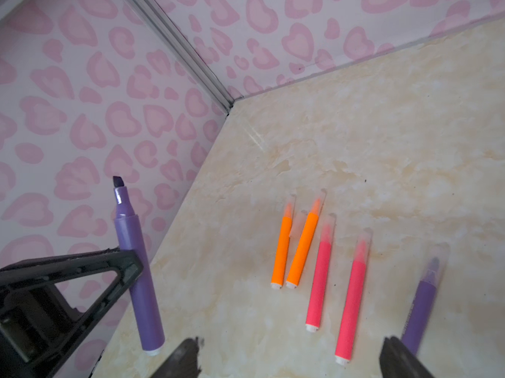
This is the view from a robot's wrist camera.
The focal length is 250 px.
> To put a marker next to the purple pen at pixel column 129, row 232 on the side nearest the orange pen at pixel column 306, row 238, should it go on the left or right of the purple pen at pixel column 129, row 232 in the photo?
Right
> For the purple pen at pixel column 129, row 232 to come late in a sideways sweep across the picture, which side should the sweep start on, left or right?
Right
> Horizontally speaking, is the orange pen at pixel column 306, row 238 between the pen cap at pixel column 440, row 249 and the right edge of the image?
No
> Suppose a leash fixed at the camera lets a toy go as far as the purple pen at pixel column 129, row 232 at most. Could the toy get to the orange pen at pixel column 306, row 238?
No
